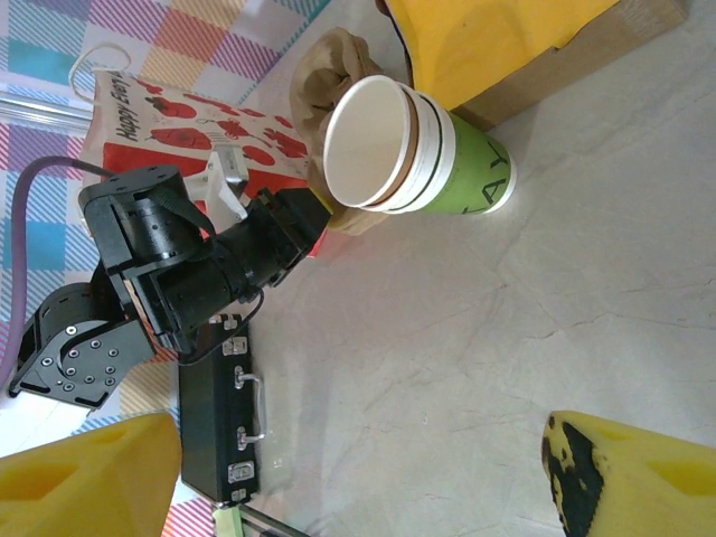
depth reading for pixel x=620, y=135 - 0.302 metres
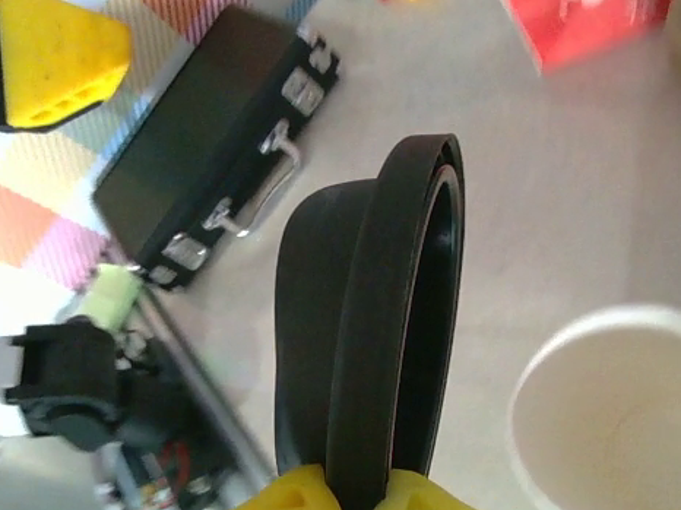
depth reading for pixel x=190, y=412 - 0.508 metres
